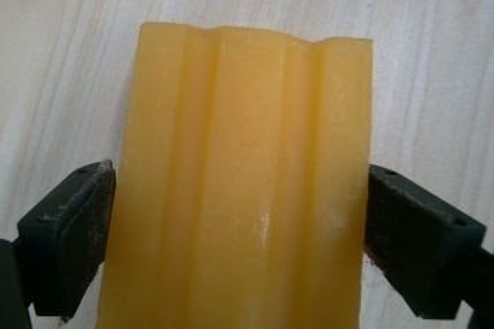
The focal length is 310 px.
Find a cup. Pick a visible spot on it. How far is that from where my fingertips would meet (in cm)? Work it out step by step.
Where the fingertips would meet: at (230, 180), depth ≈ 11.4 cm
Cup: at (244, 165), depth ≈ 7.5 cm
Ahead = object depth − fingertip depth = 7.5 − 11.4 = -3.9 cm
Right of the fingertips ≈ 0.0 cm
Down from the fingertips ≈ -0.6 cm
Distance = √(ahead² + right² + down²) = √((-3.9)² + 0.0² + (-0.6)²) = 3.9 cm
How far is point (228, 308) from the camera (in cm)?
7.2
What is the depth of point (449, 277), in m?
0.064
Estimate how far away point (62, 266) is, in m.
0.064
